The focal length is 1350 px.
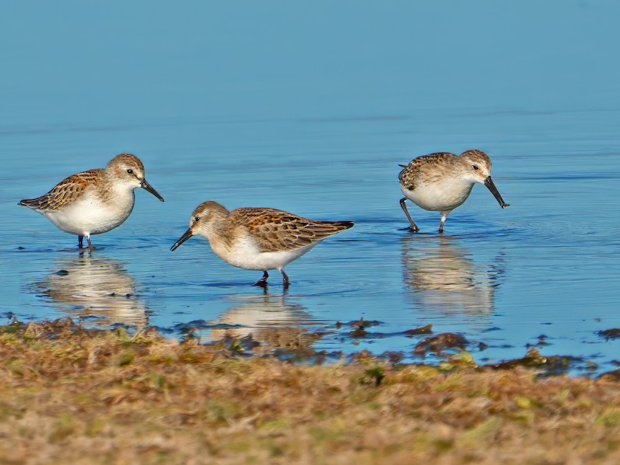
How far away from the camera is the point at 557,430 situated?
6.64 m

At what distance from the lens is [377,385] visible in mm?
7762

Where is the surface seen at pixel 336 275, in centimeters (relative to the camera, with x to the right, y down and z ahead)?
(24, 39, 1236)

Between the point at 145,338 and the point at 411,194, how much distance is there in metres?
7.51

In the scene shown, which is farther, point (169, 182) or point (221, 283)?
point (169, 182)

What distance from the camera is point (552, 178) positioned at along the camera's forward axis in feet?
58.6

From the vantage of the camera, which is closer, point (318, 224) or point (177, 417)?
point (177, 417)

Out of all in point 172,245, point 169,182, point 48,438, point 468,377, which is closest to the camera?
point 48,438

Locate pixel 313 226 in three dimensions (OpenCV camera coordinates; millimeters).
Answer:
(28, -56, 12480)

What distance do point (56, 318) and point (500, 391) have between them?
4313mm

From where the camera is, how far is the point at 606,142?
20152mm

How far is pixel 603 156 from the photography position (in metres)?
19.2

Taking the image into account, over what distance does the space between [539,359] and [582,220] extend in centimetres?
647

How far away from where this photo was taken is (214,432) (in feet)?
21.4

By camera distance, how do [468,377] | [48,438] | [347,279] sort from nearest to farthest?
[48,438] → [468,377] → [347,279]

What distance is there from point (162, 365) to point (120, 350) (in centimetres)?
42

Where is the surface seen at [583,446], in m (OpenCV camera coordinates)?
(1.27, 0.99, 6.30)

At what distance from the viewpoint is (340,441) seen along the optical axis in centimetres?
628

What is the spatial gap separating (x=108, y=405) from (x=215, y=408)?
0.63 m

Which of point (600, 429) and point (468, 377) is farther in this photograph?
point (468, 377)

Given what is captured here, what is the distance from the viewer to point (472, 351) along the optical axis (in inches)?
360

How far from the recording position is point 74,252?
14425 millimetres

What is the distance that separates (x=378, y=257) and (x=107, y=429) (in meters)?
7.09
